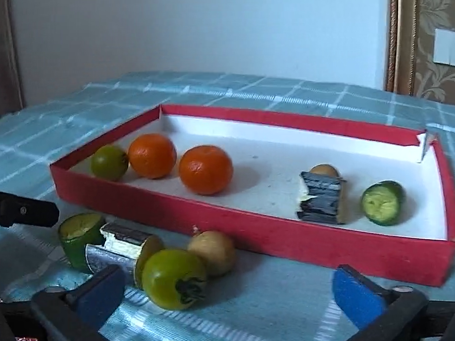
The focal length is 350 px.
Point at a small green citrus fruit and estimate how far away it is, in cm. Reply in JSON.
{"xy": [109, 163], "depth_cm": 29.0}
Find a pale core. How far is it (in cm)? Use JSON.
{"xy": [121, 250], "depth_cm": 18.2}
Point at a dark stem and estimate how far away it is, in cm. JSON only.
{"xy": [194, 289], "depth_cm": 17.0}
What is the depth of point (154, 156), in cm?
29.3
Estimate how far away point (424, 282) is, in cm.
17.9
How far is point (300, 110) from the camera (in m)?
0.492
